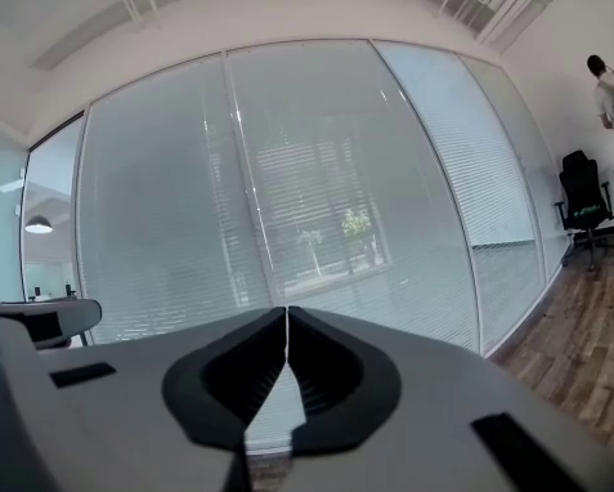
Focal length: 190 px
How far off is the blinds at pixel (309,198) from whoever took this picture?
A. 46.1 cm
B. 91.9 cm
C. 183.4 cm
=> B. 91.9 cm
What is the depth value of the spot at (189,110)?
A. 22.2 cm
B. 43.1 cm
C. 11.4 cm
D. 83.8 cm
=> D. 83.8 cm
Depth reading at the spot at (409,65)?
A. 51.6 cm
B. 102.9 cm
=> B. 102.9 cm
Work out how far the spot at (135,331) is from the camera's viewpoint.
A. 9.4 cm
B. 79.3 cm
C. 38.9 cm
D. 19.1 cm
=> B. 79.3 cm
